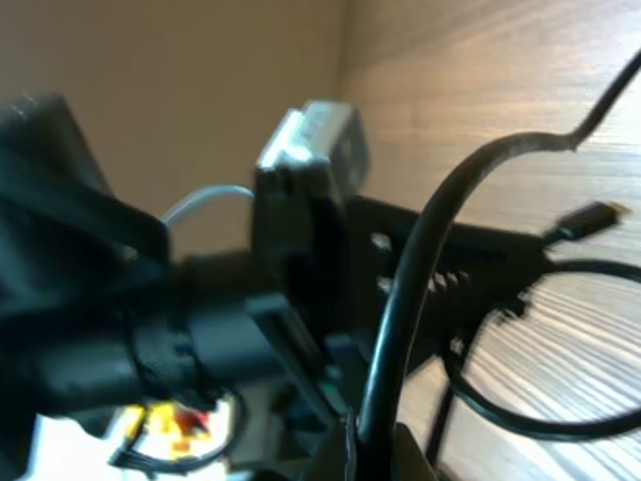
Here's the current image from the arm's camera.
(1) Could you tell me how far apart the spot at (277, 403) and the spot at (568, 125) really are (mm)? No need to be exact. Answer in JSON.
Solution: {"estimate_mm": 2132}
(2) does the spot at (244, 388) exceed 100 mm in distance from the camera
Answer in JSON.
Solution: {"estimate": true}
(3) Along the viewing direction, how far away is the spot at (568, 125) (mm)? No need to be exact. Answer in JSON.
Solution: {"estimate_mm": 420}
